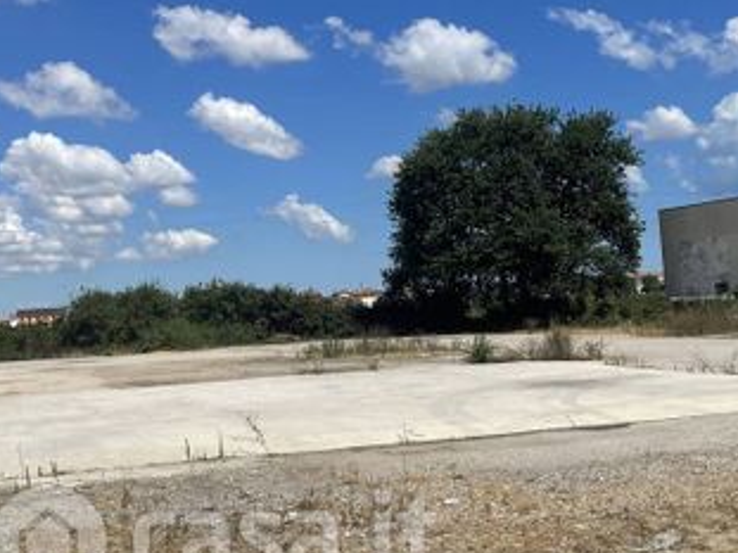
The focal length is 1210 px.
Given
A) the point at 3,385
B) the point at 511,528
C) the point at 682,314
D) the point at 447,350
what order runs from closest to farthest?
1. the point at 511,528
2. the point at 3,385
3. the point at 447,350
4. the point at 682,314

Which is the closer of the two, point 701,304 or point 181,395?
point 181,395

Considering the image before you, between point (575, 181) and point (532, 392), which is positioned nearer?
point (532, 392)

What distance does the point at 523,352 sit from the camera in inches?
1465

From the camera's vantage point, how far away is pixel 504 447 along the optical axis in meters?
15.5

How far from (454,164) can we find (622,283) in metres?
11.2

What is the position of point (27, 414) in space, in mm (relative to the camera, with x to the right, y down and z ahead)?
(-6336, 2575, 21902)

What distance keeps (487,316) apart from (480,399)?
153 ft

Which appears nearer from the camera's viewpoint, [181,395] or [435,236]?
[181,395]

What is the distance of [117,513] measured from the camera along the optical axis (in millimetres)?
10426

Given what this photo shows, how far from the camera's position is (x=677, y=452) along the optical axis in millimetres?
14154

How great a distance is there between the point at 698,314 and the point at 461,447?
1575 inches

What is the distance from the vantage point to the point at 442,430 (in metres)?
17.5

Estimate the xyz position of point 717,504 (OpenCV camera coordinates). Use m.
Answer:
(2.80, 1.85, 10.29)

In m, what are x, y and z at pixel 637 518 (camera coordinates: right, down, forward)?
(2.05, 1.87, 9.72)

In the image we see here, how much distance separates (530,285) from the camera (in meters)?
67.1

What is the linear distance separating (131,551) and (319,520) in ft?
5.94

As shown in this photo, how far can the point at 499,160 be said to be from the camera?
68610 millimetres

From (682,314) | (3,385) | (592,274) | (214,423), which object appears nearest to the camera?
(214,423)

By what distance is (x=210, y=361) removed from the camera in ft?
149

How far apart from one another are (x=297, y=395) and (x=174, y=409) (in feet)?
10.3

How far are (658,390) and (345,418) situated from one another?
19.9 feet

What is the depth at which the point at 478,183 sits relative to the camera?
6785 cm
